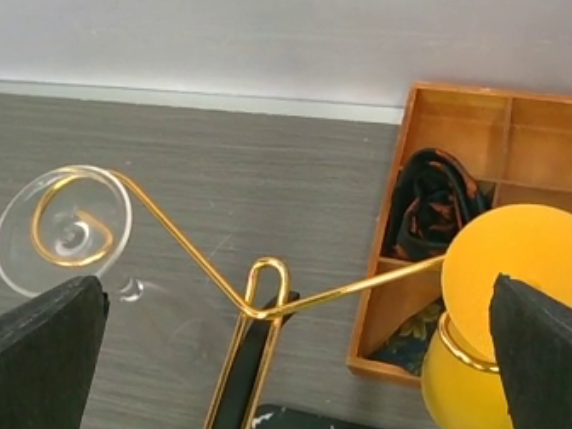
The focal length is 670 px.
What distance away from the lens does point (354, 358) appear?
1.661 feet

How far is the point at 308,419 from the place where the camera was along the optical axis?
1.720ft

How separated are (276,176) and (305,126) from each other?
60mm

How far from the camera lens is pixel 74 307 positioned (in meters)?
0.133

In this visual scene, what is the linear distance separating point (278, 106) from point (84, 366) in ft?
1.828

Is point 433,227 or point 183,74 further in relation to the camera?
point 183,74

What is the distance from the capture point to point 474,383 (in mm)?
337

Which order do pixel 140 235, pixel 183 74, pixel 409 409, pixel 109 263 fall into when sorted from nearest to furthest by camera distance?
pixel 109 263 → pixel 409 409 → pixel 140 235 → pixel 183 74

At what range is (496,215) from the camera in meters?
0.292

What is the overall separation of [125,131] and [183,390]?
283 mm

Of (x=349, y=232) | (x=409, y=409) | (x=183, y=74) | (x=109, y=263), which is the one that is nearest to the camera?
(x=109, y=263)

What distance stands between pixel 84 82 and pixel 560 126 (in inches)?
19.76

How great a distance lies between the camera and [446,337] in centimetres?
27.6

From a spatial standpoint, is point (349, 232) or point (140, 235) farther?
point (140, 235)

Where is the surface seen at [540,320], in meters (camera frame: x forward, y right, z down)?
(0.118, 0.045, 0.019)

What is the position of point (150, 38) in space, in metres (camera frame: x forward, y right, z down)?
(0.649, -0.131, -0.170)

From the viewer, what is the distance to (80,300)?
0.453ft

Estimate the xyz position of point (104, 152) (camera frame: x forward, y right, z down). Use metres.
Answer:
(0.700, -0.188, -0.065)

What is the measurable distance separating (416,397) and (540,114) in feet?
0.875

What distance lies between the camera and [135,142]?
697mm

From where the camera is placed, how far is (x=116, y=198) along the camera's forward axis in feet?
1.068

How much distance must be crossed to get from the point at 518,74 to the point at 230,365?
1.326 ft

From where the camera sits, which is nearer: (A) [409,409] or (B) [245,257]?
(A) [409,409]
